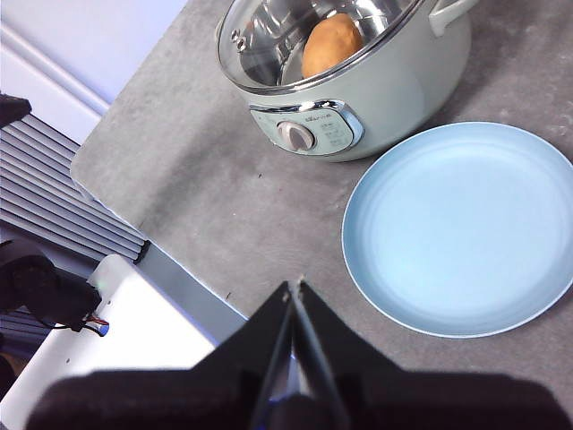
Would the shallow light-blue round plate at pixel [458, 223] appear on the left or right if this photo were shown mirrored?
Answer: Left.
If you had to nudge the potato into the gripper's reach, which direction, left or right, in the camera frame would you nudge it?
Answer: Left.
